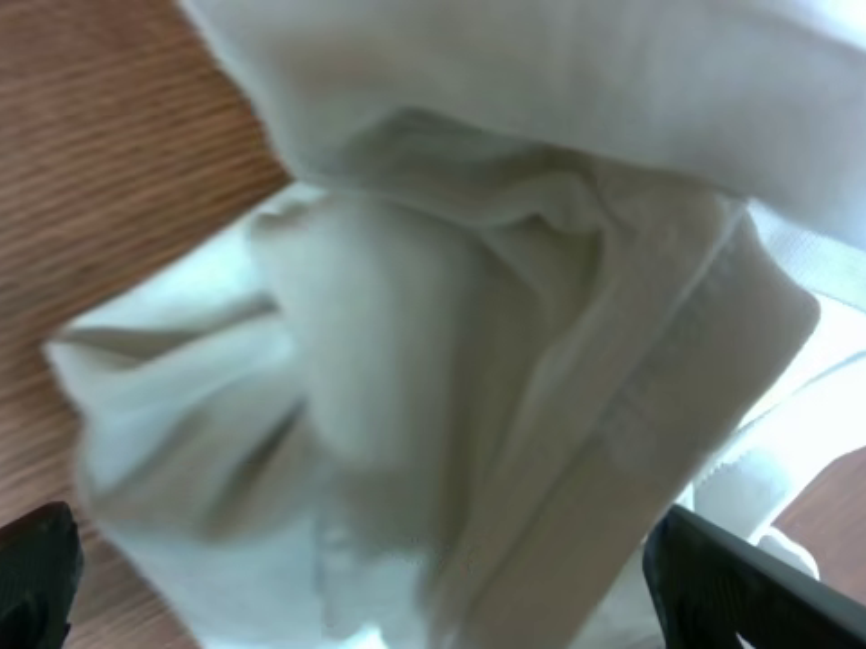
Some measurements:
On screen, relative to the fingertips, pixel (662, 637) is lower.
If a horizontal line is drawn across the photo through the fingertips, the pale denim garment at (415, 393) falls above it.
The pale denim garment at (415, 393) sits 39 mm from the gripper's fingertips.
